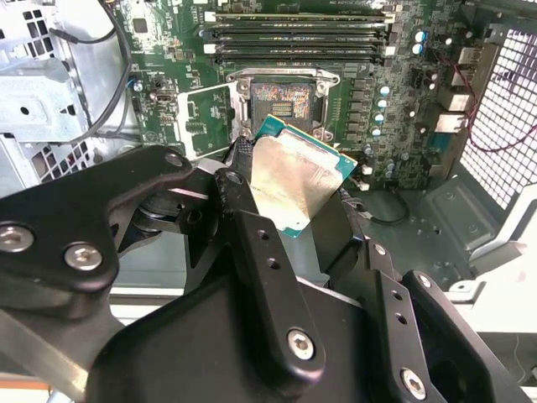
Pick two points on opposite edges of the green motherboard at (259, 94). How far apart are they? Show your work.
True size ~ 28.2 cm
Endpoints: (133, 94), (437, 94)
Size in the image = 437 - 133 = 304 px
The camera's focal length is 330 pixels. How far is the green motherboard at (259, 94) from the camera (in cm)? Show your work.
Depth = focal length * true size / size in the image = 330 * 28.2 / 304 = 30.6 cm
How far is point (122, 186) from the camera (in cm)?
8.2
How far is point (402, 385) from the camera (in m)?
0.064
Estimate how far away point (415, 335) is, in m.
0.080
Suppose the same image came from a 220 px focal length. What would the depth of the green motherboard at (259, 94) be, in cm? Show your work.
Depth = focal length * true size / size in the image = 220 * 28.2 / 304 = 20.4 cm
